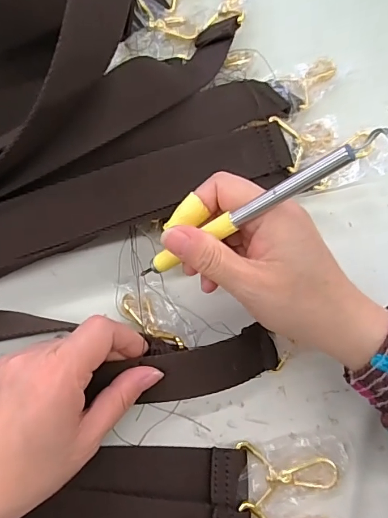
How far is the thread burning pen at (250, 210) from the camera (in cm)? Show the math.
Edges: (144, 271), (358, 151)
True size across the line of sight: about 13.0 cm
Size in pixels = sqrt((358 - 144)^2 + (271 - 151)^2) = 245 px
Focal length: about 430 px
Distance from the camera = focal length * true size / size in pixels = 430 * 13.0 / 245 = 22.8 cm
